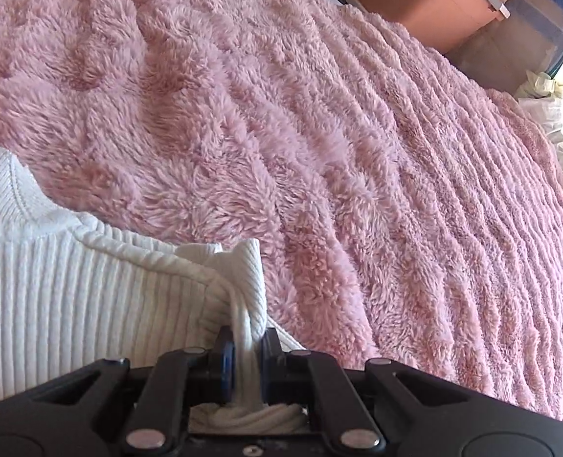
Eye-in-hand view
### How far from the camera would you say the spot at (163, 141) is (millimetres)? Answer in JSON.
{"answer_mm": 235}

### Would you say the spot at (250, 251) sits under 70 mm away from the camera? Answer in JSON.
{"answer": false}

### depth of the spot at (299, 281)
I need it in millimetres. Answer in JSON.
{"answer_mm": 246}

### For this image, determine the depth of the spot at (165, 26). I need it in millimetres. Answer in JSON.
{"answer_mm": 303}

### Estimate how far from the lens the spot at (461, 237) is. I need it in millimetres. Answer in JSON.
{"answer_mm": 420}

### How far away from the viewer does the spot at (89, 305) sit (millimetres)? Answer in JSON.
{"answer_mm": 144}

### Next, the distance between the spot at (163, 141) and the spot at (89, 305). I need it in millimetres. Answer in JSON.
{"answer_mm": 131}

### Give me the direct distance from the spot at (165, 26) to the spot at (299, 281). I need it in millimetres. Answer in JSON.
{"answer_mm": 269}

